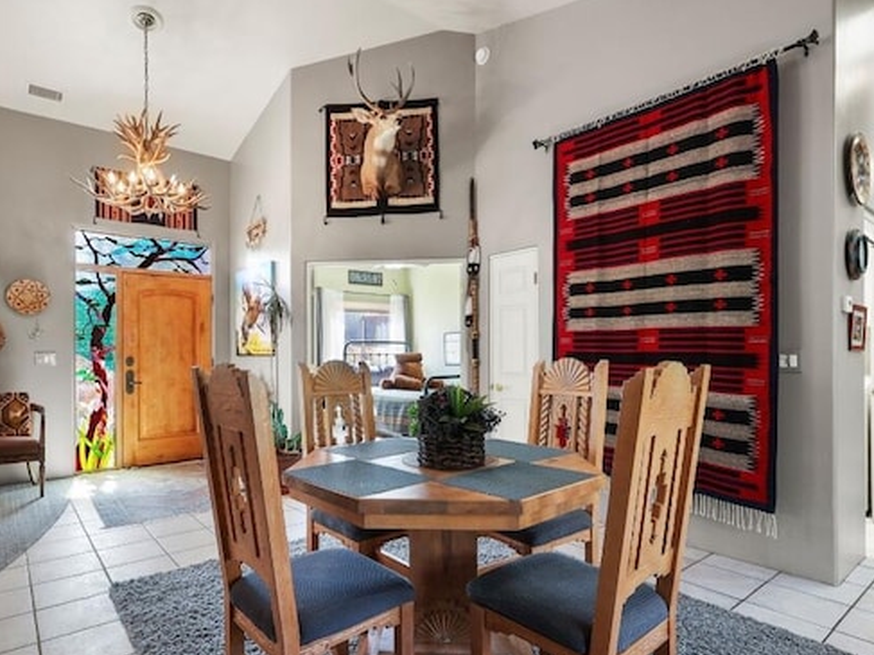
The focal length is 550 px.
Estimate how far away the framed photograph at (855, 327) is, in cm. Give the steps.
Edges: (858, 304), (855, 351)
True size ≈ 25.5 cm
Size in pixels = √((858 − 855)² + (351 − 304)²) = 47 px
Depth = focal length × true size / size in pixels = 550 × 25.5 / 47 = 298.4 cm
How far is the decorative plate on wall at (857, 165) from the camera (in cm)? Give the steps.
Edges: (858, 133), (858, 205)
True size ≈ 38.8 cm
Size in pixels = 205 − 133 = 72 px
Depth = focal length × true size / size in pixels = 550 × 38.8 / 72 = 296.4 cm
